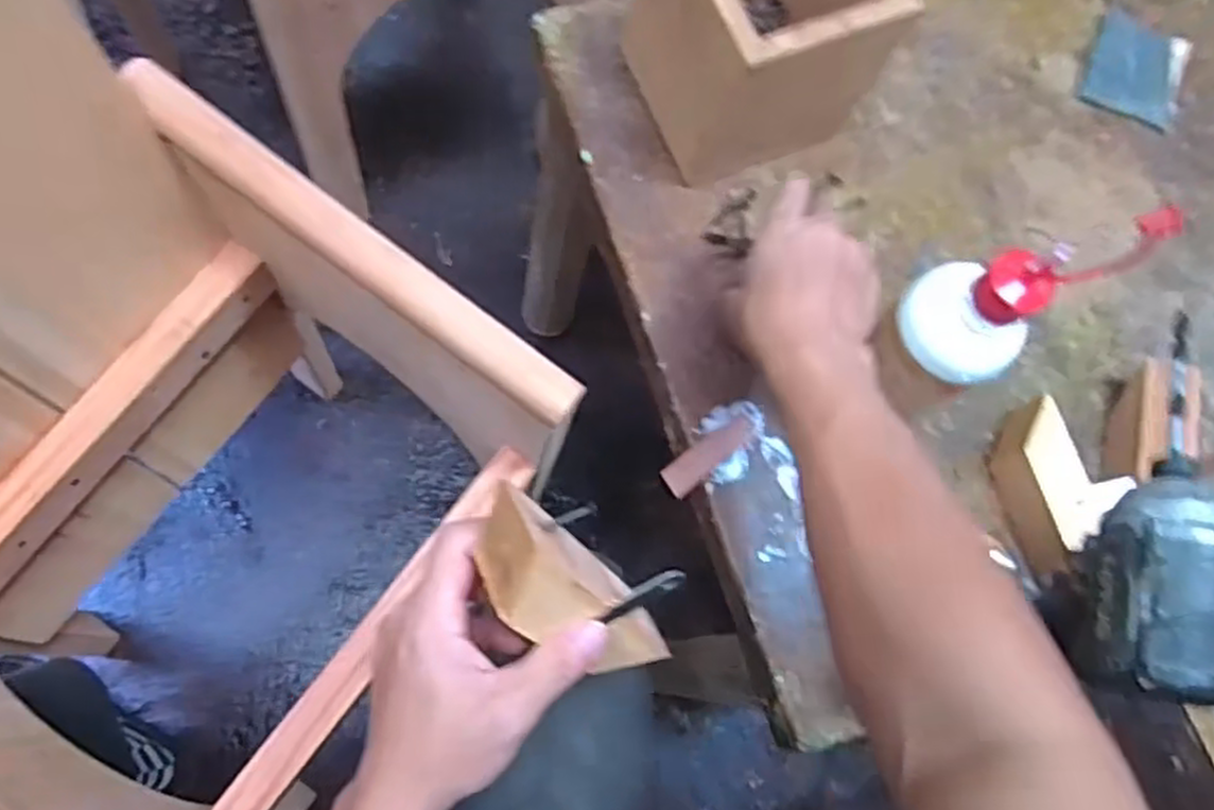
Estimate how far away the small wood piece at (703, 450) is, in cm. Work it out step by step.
Endpoints: (667, 490), (752, 416)
Actual size ≈ 8.1 cm
Apparent size = √((752 - 667)² + (490 - 416)²) = 113 px
Focal length ≈ 800 px
Depth = focal length · actual size / apparent size = 800 · 8.1 / 113 = 57.3 cm
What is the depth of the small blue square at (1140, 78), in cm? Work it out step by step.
Endpoints: (1086, 52), (1181, 87)
Actual size ≈ 8.5 cm
Apparent size = √((1181 - 1086)² + (87 - 52)²) = 101 px
Depth = focal length · actual size / apparent size = 800 · 8.5 / 101 = 67.3 cm
